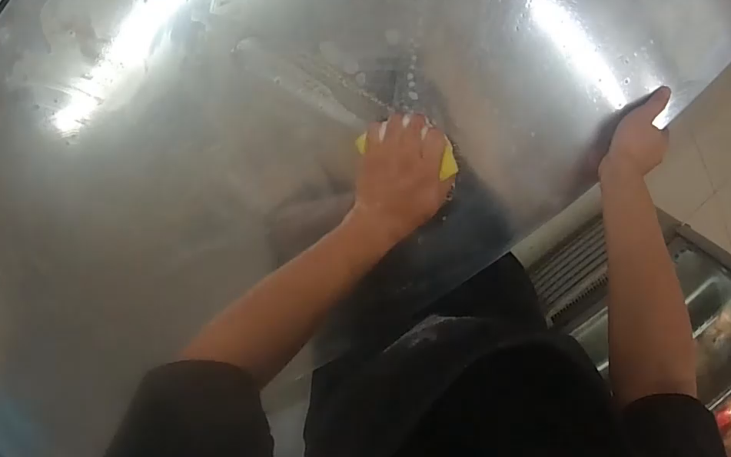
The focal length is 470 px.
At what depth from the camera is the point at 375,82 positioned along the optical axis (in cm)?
48.1

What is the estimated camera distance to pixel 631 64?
0.455 metres

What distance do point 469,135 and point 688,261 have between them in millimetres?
925

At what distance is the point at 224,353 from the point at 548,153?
0.393 m

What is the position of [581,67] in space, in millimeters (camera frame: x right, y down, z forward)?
(246, -167, 461)

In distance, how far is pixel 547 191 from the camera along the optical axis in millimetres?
522

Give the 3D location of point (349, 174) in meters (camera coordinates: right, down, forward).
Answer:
(-0.017, -0.059, 0.517)

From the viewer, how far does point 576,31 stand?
17.70 inches

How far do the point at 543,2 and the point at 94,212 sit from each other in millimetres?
592

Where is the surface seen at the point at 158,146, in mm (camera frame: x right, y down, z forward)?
(-238, -94, 504)

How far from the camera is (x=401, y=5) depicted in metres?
0.452

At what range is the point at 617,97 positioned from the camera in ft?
1.560

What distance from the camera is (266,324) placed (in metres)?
0.380

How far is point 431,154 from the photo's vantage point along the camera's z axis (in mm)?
447

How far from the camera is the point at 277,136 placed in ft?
1.633
